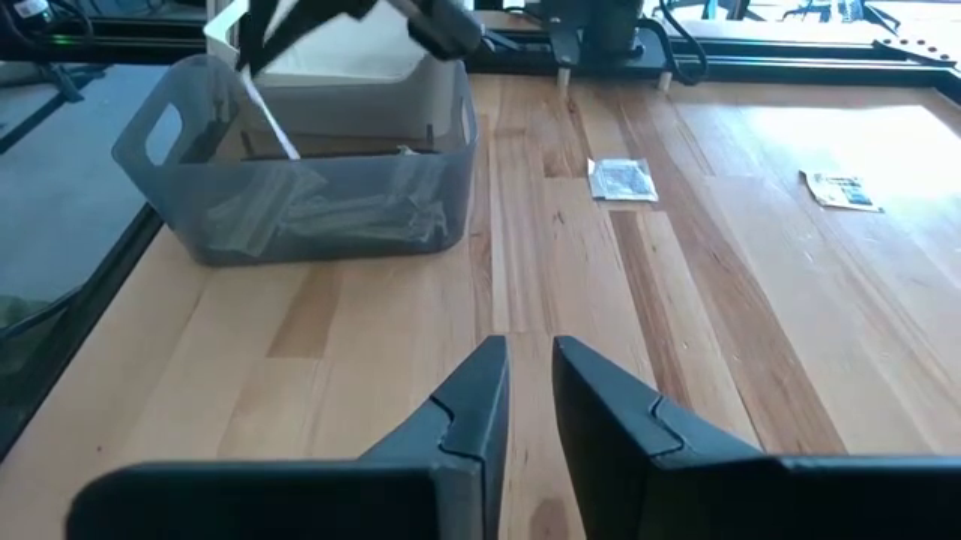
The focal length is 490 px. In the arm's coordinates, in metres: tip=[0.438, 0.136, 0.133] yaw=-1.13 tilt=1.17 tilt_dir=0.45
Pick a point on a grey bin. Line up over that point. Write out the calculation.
Grey bin: pixel (368, 200)
Spot straight below the gripper: below the picture
Error right in the picture ~ -0.084 m
Error up in the picture ~ 0.172 m
Picture right, in the arm's axes = (cos(yaw), sin(yaw)) = (cos(-1.13), sin(-1.13)) = (0.427, -0.904)
Picture up, in the arm's axes = (-sin(yaw), cos(yaw)) = (0.904, 0.427)
Move = error right * picture right + error up * picture up = -0.084 * (0.427, -0.904) + 0.172 * (0.904, 0.427) = (0.120, 0.149) m
New position = tip + move = (0.438, 0.136) + (0.120, 0.149) = (0.558, 0.285) m
Length of the move = sqrt(0.120**2 + 0.149**2) = 0.191 m
Already lined up (within 0.02 m)? 0.191 >= 0.02, so no
